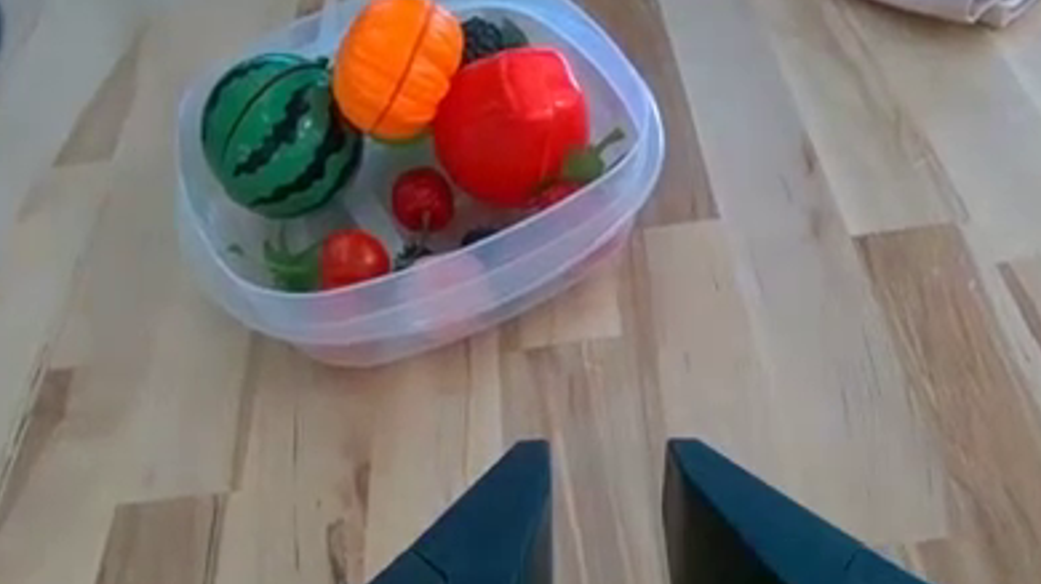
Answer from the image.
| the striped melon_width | 1.9 in |
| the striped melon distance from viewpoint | 11.8 in |
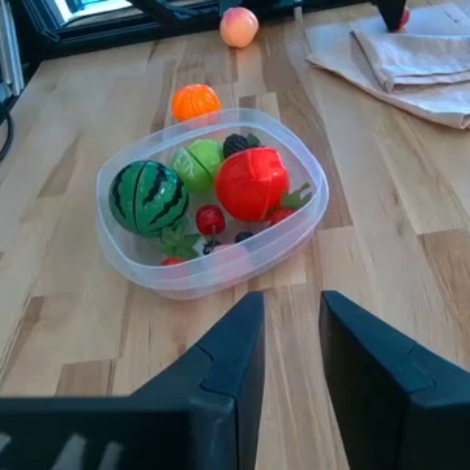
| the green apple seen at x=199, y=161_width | 1.5 in |
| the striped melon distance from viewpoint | 11.9 in |
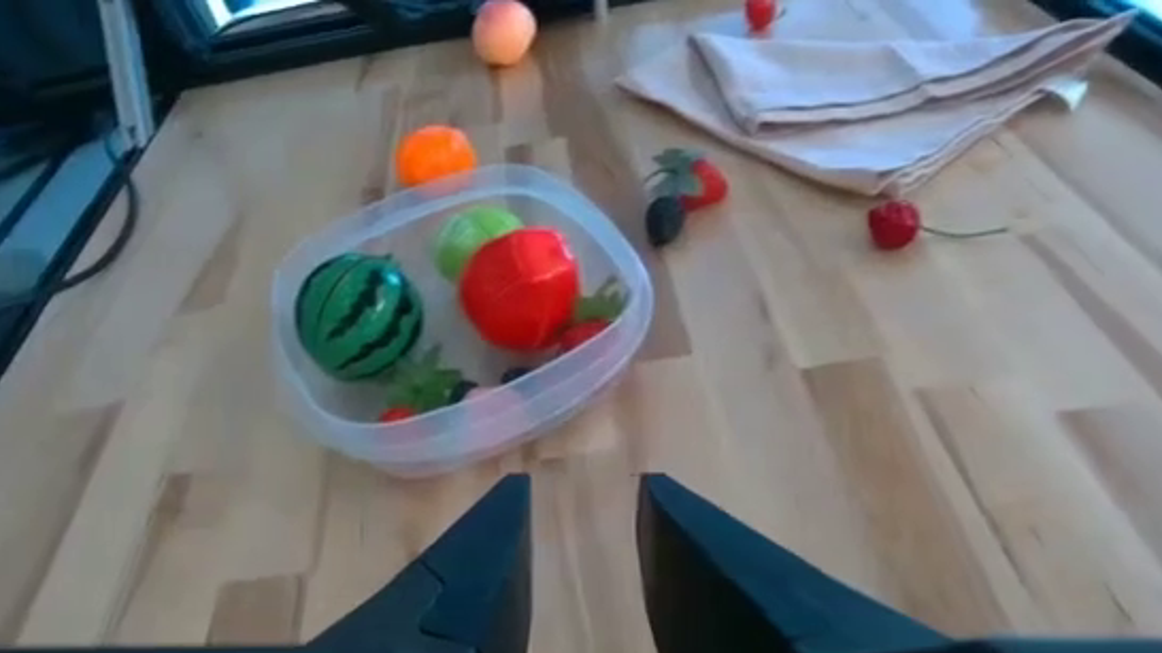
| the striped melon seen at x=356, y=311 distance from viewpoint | 11.9 in |
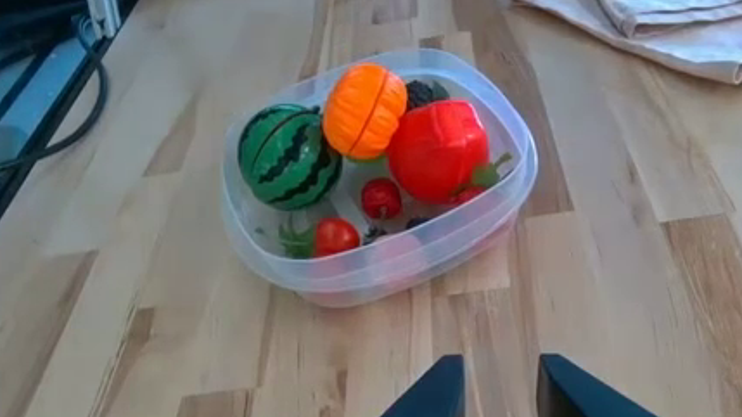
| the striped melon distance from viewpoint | 11.8 in |
